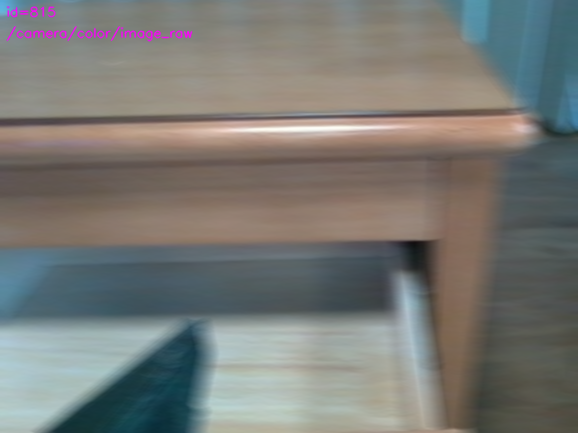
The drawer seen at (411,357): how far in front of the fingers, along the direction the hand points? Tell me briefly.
15.9 cm.
